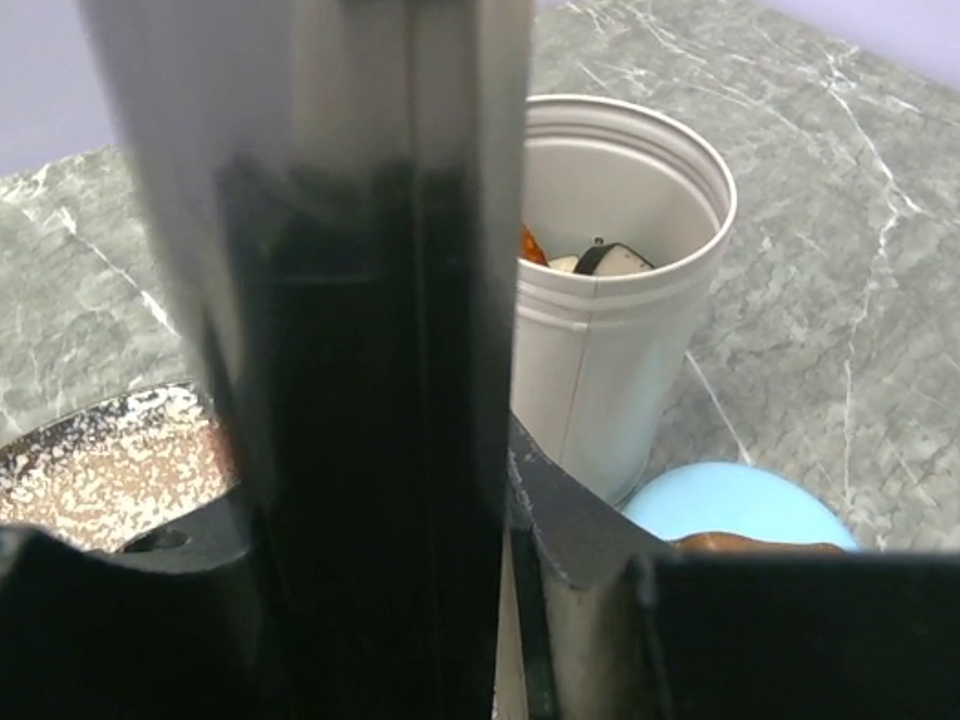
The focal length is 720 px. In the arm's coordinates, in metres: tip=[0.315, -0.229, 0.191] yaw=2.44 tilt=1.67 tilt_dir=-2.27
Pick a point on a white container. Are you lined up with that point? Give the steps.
White container: pixel (617, 172)
Spot straight below the gripper: (437, 699)
Error right in the picture ≈ 0.070 m
Error up in the picture ≈ 0.164 m
Picture right, in the arm's axes = (cos(yaw), sin(yaw)) = (cos(2.44), sin(2.44)) = (-0.764, 0.645)
Picture up, in the arm's axes = (-sin(yaw), cos(yaw)) = (-0.645, -0.764)
Move = error right × picture right + error up × picture up = 0.070 × (-0.764, 0.645) + 0.164 × (-0.645, -0.764) = (-0.159, -0.080) m
Target = tip + move = (0.315, -0.229) + (-0.159, -0.080) = (0.156, -0.309) m
Distance to move = √((-0.159)² + (-0.080)²) = 0.178 m
Lined up (within 0.02 m)? 0.178 ≥ 0.02, so no
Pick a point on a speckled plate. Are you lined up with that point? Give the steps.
Speckled plate: pixel (125, 465)
Spot straight below the gripper: (437, 699)
Error right in the picture ≈ -0.147 m
Error up in the picture ≈ 0.093 m
Picture right, in the arm's axes = (cos(yaw), sin(yaw)) = (cos(2.44), sin(2.44)) = (-0.764, 0.645)
Picture up, in the arm's axes = (-sin(yaw), cos(yaw)) = (-0.645, -0.764)
Move = error right × picture right + error up × picture up = -0.147 × (-0.764, 0.645) + 0.093 × (-0.645, -0.764) = (0.052, -0.166) m
Target = tip + move = (0.315, -0.229) + (0.052, -0.166) = (0.367, -0.395) m
Distance to move = √(0.052² + (-0.166)²) = 0.174 m
Lined up (within 0.02 m)? 0.174 ≥ 0.02, so no
